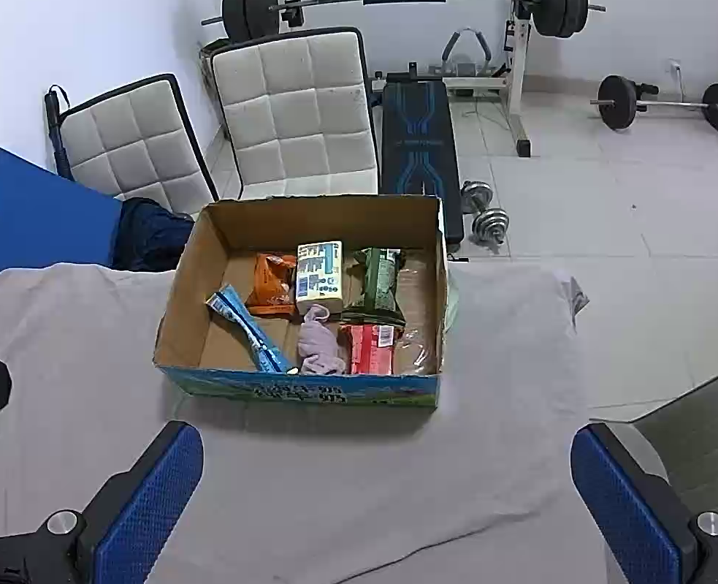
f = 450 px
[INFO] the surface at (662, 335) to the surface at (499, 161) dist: 3.3 feet.
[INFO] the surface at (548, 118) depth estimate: 6.5 feet.
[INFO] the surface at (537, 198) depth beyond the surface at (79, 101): 2.0 feet.
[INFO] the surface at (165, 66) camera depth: 5.0 feet.
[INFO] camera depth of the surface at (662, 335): 4.1 feet.
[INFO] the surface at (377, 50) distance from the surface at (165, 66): 3.3 feet.
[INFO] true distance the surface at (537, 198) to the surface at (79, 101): 5.5 feet.
